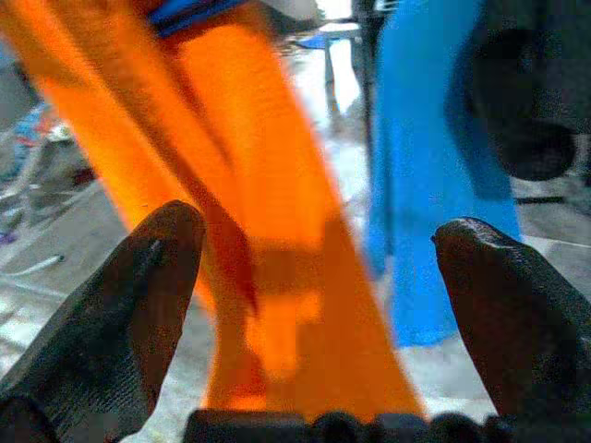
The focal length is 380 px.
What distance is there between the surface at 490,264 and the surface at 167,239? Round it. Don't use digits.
Seven centimetres
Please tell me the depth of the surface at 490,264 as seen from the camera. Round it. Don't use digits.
Eight centimetres
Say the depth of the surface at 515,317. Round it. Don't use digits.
Seven centimetres
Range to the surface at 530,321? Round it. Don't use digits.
Seven centimetres
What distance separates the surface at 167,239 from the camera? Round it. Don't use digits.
Eight centimetres
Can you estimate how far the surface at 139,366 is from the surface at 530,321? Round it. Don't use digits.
Seven centimetres
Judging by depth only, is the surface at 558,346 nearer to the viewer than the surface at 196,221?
Yes
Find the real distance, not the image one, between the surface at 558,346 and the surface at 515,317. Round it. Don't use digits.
One centimetre
